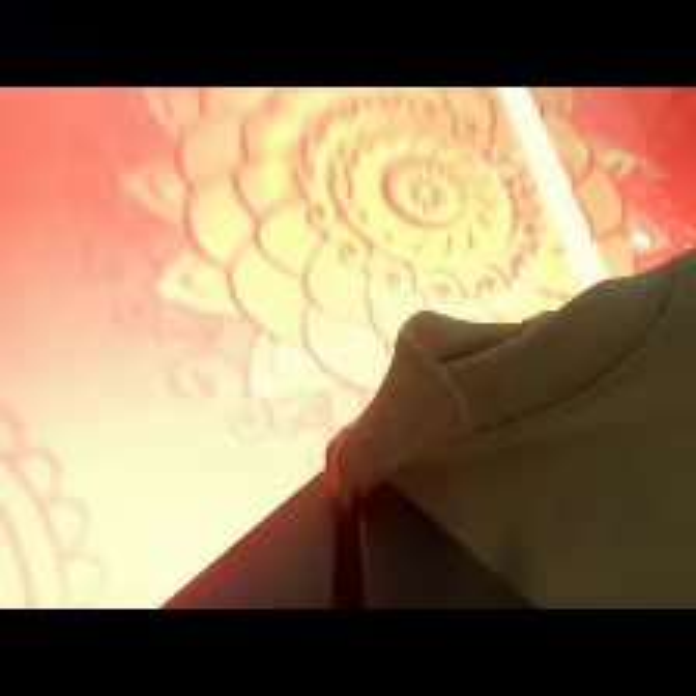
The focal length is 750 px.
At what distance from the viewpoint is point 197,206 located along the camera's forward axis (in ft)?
1.950

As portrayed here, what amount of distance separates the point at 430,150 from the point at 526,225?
0.362 ft

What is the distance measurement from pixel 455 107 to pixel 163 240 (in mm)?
318

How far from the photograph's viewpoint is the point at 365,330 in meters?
0.583

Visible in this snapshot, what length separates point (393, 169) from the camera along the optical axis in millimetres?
659

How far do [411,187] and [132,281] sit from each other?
0.849ft

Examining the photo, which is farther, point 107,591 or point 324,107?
point 324,107

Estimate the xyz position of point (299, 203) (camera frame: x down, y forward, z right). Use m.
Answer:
(-0.130, 0.620, -0.020)

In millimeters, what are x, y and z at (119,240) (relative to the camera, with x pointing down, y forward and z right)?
(-90, 565, -155)

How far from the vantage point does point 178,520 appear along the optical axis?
48.7 cm

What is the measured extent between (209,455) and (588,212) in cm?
42.4

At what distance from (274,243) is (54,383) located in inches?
7.93

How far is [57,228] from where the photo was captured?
556 millimetres

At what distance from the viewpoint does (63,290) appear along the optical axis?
21.19 inches

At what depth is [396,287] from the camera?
1.993 feet

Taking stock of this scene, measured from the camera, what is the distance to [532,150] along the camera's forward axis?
71.0 cm

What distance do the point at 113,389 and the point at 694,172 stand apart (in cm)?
60.6

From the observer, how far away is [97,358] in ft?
1.723

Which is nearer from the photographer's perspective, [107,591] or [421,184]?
[107,591]

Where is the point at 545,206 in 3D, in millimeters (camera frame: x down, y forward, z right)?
(-141, 684, 202)
